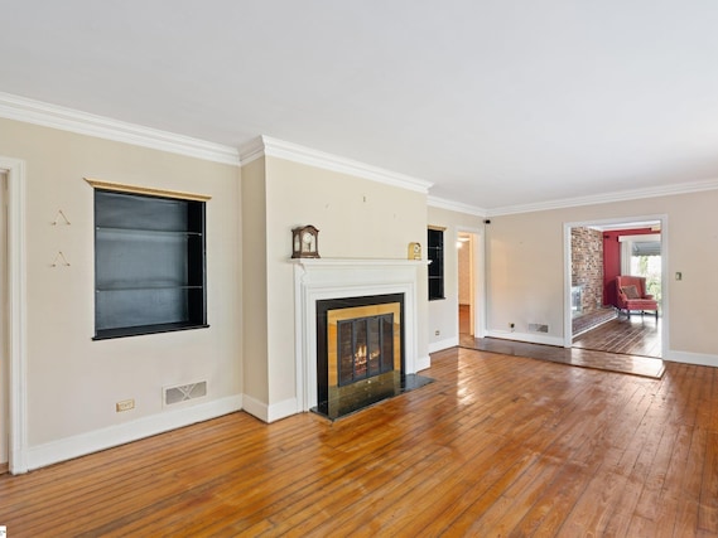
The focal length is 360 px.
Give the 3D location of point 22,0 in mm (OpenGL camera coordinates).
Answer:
(-1475, 1180, -1646)

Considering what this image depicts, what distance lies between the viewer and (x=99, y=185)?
116 inches

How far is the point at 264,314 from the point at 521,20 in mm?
2886

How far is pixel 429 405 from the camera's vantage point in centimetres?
369

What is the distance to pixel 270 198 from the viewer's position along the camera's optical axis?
134 inches

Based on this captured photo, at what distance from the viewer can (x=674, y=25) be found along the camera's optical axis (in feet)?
5.67

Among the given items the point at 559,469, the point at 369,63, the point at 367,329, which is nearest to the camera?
the point at 369,63

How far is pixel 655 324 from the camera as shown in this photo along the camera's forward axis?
26.5 feet

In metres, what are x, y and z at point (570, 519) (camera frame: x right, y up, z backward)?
(1.19, -1.41, -1.98)

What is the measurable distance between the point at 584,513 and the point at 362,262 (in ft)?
9.15

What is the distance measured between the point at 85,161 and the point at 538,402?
4.67 metres

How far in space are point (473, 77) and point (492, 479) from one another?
2624 mm

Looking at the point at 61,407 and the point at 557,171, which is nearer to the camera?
the point at 61,407

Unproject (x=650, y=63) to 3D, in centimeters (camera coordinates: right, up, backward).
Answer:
(172, 121, -205)

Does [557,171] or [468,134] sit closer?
[468,134]

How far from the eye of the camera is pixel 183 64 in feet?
7.03

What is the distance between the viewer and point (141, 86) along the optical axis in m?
2.40

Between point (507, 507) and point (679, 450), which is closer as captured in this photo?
point (507, 507)

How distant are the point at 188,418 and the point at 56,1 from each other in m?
3.06

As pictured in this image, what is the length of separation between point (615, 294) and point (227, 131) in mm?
11151

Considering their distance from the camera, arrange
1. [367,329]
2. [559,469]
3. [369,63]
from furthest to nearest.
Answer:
[367,329] → [559,469] → [369,63]

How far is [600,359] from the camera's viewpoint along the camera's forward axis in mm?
5317

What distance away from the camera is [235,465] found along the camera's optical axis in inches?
104
